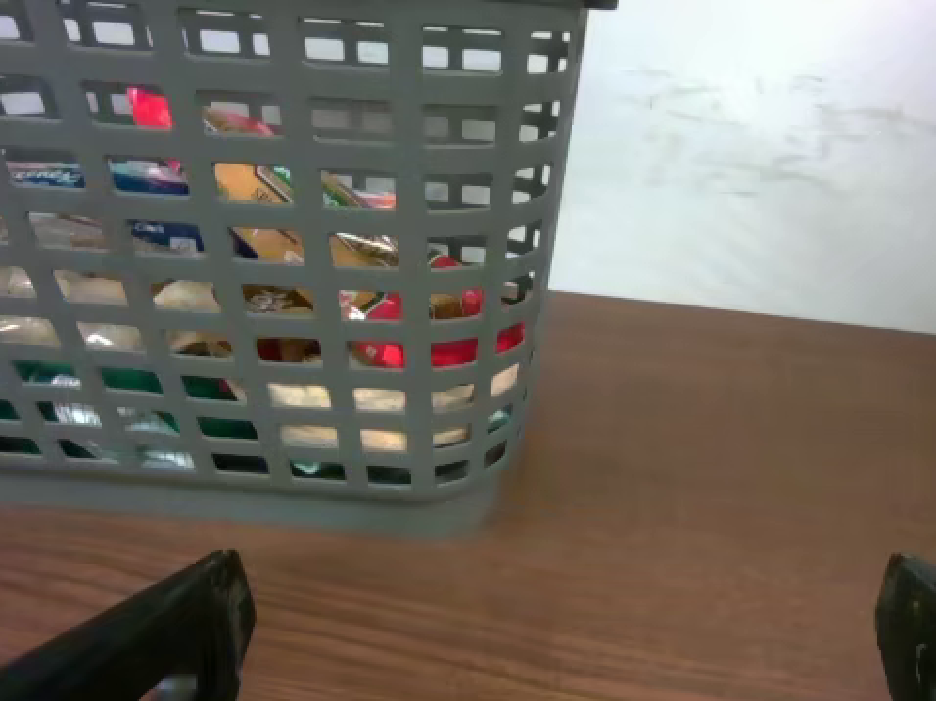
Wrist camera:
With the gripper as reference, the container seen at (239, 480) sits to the left.
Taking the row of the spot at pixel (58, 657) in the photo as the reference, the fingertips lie above it.
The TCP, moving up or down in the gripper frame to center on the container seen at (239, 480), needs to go 11.1 centimeters down.
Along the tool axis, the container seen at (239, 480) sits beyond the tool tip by 17.7 centimeters.
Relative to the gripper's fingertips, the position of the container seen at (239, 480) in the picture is higher.
